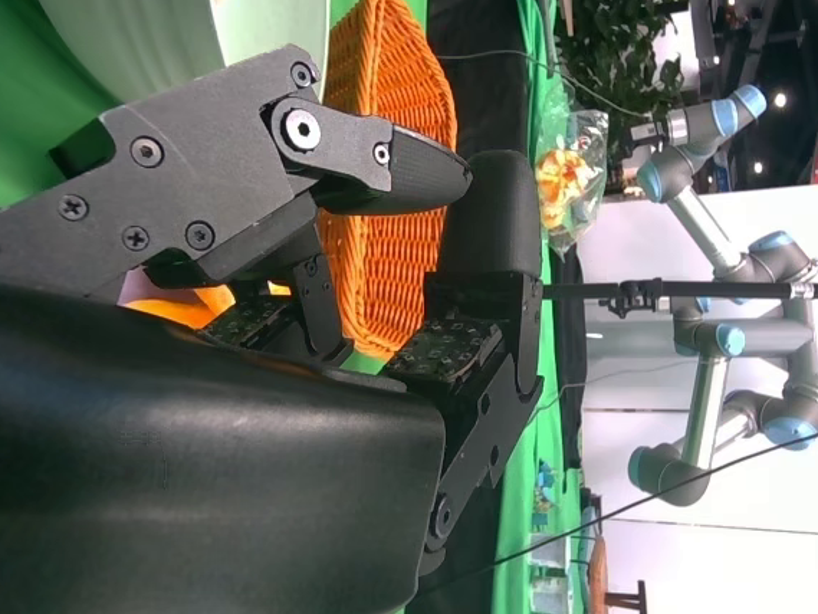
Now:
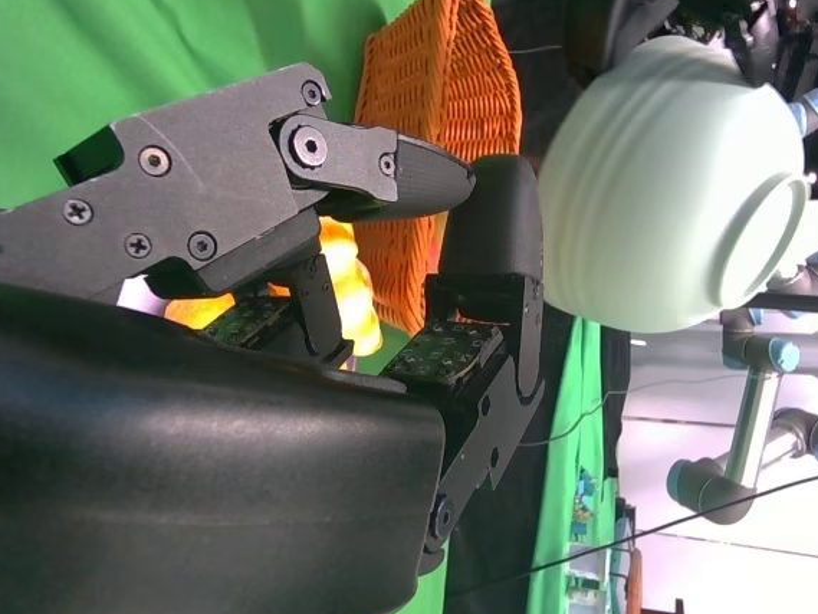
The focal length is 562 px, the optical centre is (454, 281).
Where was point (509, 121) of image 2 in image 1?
[444, 129]
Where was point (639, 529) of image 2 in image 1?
[600, 517]
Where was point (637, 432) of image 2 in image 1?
[596, 422]
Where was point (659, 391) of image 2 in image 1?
[615, 382]
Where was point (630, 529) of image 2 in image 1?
[596, 517]
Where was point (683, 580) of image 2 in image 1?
[646, 562]
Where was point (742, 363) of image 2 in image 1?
[693, 349]
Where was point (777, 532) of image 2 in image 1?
[734, 510]
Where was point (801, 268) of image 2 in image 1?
[744, 255]
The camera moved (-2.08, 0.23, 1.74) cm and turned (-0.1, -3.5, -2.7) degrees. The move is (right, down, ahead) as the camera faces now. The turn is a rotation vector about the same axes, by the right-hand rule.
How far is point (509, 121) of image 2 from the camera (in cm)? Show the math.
Match in image 1: (444, 129)
Lens distortion: small
With the camera's turn undone = (444, 129) rotated by (0.1, 3.5, 2.7) degrees = (486, 128)
Parallax in x = 486 − 509 = -23 px
Pixels from centre = 486 − 454 = 32 px
Depth = (focal length × move right − pixels from centre × move ahead) ÷ parallax = (562 × (-2.08) − 32 × 1.74) ÷ (-23) = (-1168.96 − 55.68) ÷ (-23) = -1224.64 ÷ (-23) = 53.2 cm
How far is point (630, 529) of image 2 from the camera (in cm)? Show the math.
Match in image 1: (596, 517)
Lens distortion: small
With the camera's turn undone = (596, 517) rotated by (0.1, 3.5, 2.7) degrees = (621, 527)
Parallax in x = 621 − 630 = -9 px, too small to triangulate
Depth ≈ 148.0 cm
